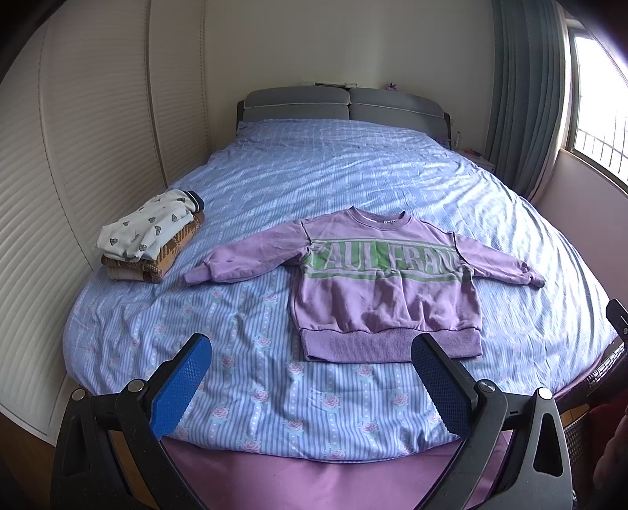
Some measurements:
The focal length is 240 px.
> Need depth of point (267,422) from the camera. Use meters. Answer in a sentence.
The z-distance from the camera to point (267,422) is 0.267 metres.
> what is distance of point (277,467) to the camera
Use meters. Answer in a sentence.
Seen from the camera, point (277,467) lies at a depth of 0.219 metres.
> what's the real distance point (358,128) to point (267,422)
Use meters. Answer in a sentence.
The segment joining point (358,128) and point (267,422) has a length of 1.721 metres.
